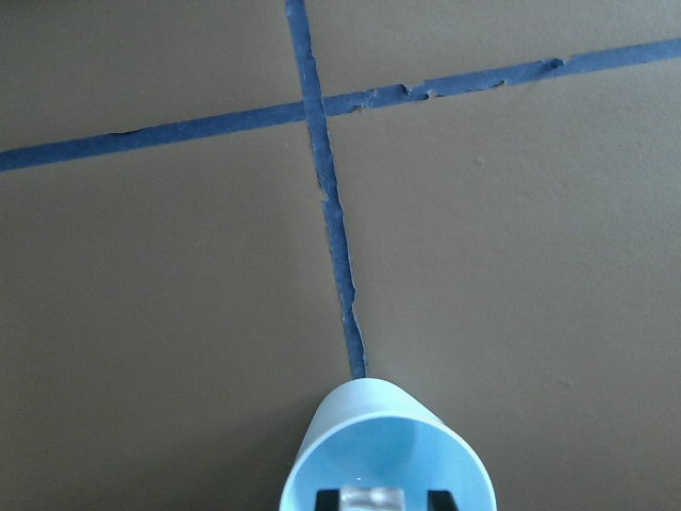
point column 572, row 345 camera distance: 0.260 m.
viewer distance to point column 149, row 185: 0.249 m.
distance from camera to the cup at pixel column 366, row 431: 0.253 m.
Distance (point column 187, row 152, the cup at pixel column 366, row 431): 0.169 m.
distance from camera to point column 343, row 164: 0.253 m.
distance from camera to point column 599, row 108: 0.257 m.
